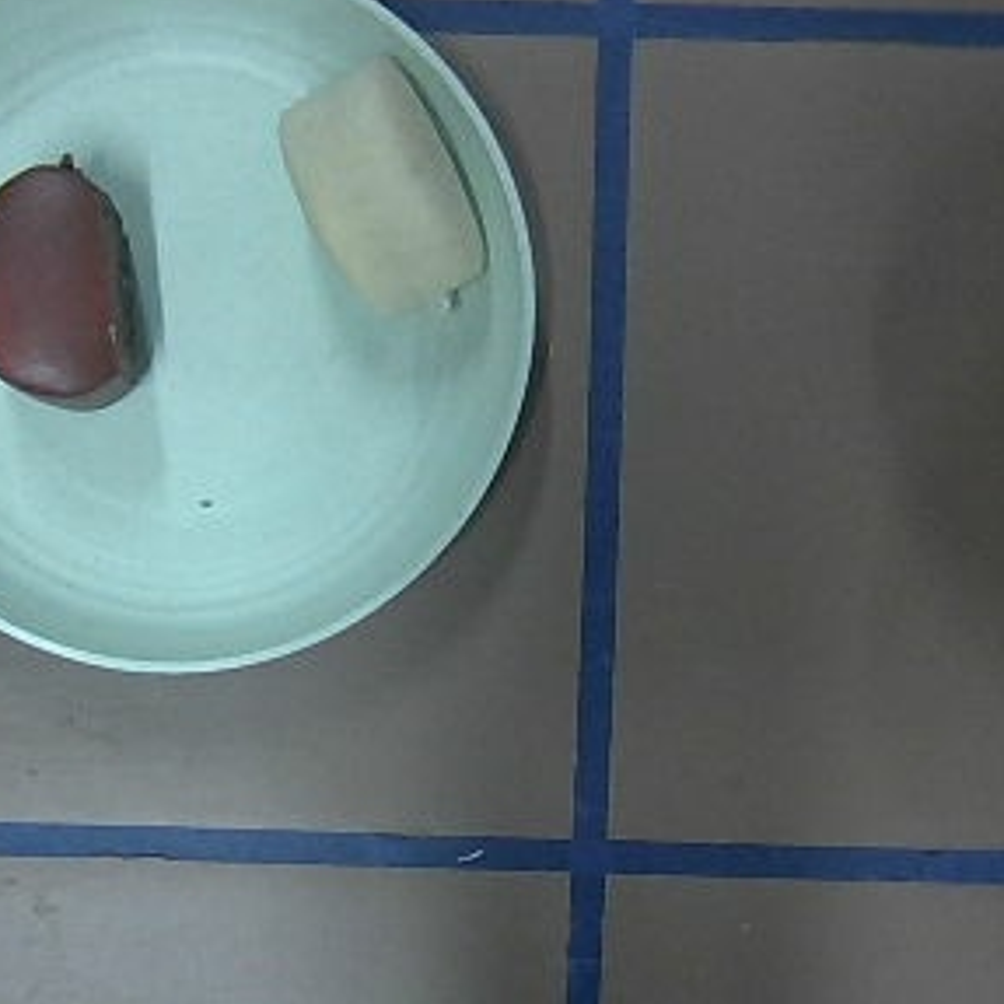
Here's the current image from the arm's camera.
**Question:** Set the gripper width for the cream bun @ (x=386, y=183): how wide is it? Roughly is fine. Answer in a sentence.
**Answer:** I'd say 42mm.

**Question:** how long is the cream bun @ (x=386, y=183) actually, not in the image
Roughly is fine. Answer in a sentence.
**Answer:** I'd put the cream bun @ (x=386, y=183) at 66mm.

**Question:** How long would a straight line from the brown bun @ (x=54, y=285) to the cream bun @ (x=386, y=183) be? Roughly is fine. Tell me briefly.
**Answer:** Just about 91mm.

**Question:** Please report the distance between the lens and the plate. Roughly is fine. Answer in a sentence.
**Answer:** That's 466mm.

